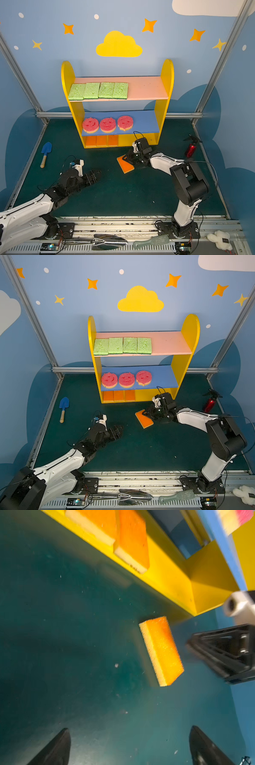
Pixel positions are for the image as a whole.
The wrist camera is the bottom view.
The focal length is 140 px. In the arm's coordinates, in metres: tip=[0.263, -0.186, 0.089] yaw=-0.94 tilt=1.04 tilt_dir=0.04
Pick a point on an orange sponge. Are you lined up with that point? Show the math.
Orange sponge: pixel (161, 651)
Going straight down, the gripper lands at: (76, 721)
Error right in the picture ~ 0.132 m
Error up in the picture ~ 0.094 m
Picture right, in the arm's axes = (cos(yaw), sin(yaw)) = (cos(-0.94), sin(-0.94)) = (0.590, -0.808)
Picture up, in the arm's axes = (-sin(yaw), cos(yaw)) = (0.808, 0.590)
Move = error right * picture right + error up * picture up = 0.132 * (0.590, -0.808) + 0.094 * (0.808, 0.590) = (0.154, -0.051) m
New position = tip + move = (0.263, -0.186) + (0.154, -0.051) = (0.417, -0.237) m
Length of the move = sqrt(0.154**2 + (-0.051)**2) = 0.162 m
Lined up (within 0.02 m)? 0.162 >= 0.02, so no
